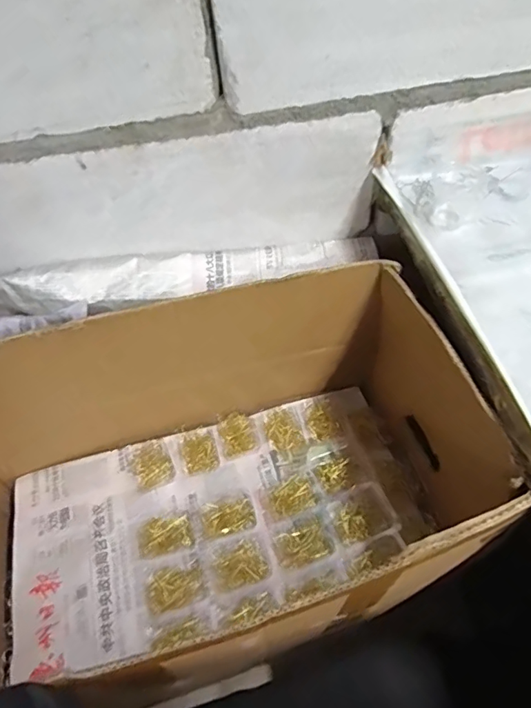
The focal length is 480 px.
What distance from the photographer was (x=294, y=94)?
0.559 meters

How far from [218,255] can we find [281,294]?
146 millimetres

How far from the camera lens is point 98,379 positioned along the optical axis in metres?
0.633

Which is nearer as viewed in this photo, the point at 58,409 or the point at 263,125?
the point at 263,125

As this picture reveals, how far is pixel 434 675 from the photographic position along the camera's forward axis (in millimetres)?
483

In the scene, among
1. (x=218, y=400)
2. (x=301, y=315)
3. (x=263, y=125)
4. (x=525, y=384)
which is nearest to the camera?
(x=525, y=384)

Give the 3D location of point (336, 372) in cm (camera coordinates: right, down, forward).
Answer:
(11.5, 2.9, 77.7)

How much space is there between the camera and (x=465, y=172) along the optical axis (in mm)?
651

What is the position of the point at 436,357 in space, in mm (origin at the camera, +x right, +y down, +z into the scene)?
(230, 4, 650)

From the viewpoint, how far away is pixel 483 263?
0.556 meters

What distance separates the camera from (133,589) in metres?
0.619

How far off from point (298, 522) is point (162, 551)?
0.612ft

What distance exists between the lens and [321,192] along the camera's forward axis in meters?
0.669

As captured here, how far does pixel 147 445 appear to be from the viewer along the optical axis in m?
0.744

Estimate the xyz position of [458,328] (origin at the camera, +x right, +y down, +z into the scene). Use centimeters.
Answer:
(20.8, -2.7, 52.1)

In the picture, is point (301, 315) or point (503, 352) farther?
point (301, 315)

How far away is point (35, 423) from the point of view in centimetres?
65.8

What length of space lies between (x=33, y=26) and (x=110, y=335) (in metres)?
0.315

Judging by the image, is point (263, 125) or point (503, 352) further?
point (263, 125)

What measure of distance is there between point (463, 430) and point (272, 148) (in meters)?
0.432

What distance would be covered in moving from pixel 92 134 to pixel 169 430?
424 mm

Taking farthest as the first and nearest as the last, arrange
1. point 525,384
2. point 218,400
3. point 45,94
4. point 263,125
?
point 218,400
point 263,125
point 45,94
point 525,384

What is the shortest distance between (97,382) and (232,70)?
40.9 cm
